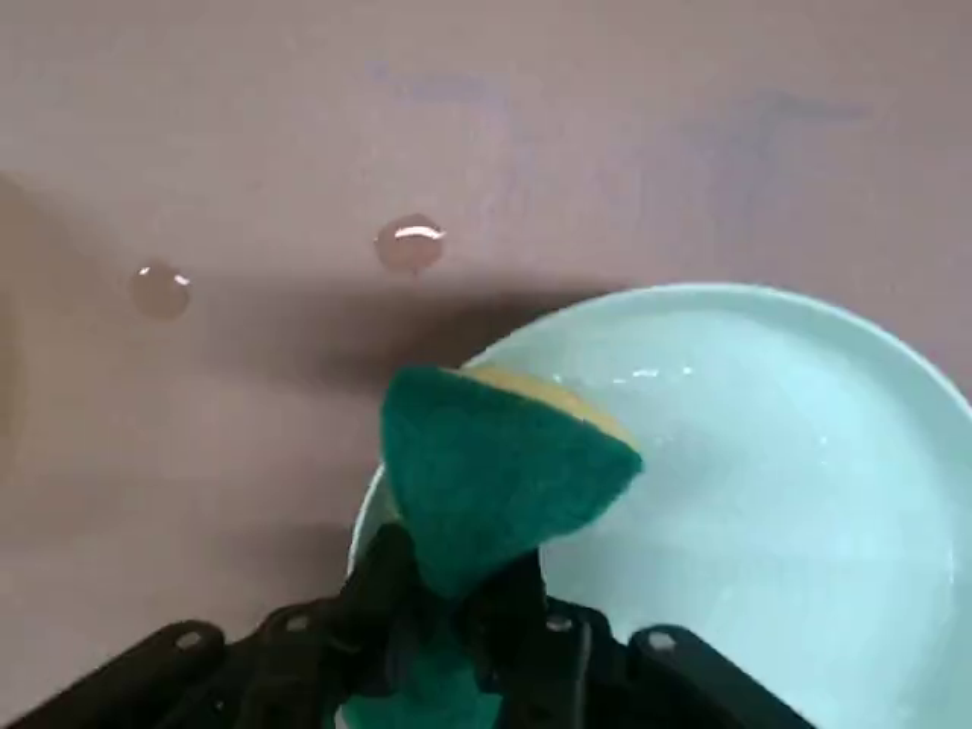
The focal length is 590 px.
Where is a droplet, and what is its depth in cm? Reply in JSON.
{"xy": [160, 289], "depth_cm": 16.8}
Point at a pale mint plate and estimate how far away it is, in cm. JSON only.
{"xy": [795, 523], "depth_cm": 17.3}
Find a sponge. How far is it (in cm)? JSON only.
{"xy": [501, 462], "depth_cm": 12.7}
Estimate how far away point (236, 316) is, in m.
0.169
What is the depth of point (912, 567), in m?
0.171
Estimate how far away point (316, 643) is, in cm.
9.6
